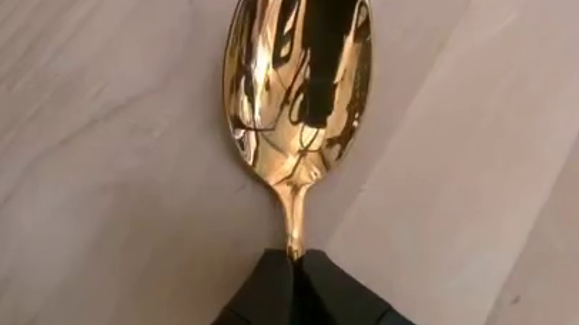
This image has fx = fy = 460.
Question: Work out whether point [518, 57] or the gold bowl at [298, 54] is the more distant one. Reply in plain English.
Answer: Point [518, 57] sits farther back.

Question: Estimate the camera's range to point [191, 59]. Reply in plain English.
Answer: I'd estimate 0.092 m.

Question: Point [397, 180] is how far from the camera? Reply in plain English.
Answer: 0.100 m, roughly.

Question: If you stretched a string from the gold bowl at [298, 54] straight to point [191, 59], how long would it be? Reply in plain English.
Answer: About 0.021 m.

Question: How much distance separates the camera from point [223, 116]? Reply in plain English.
Answer: It's 0.092 m away.

Question: How far away from the viewer does point [44, 73] sit? Reply in plain English.
Answer: The depth is 0.085 m.

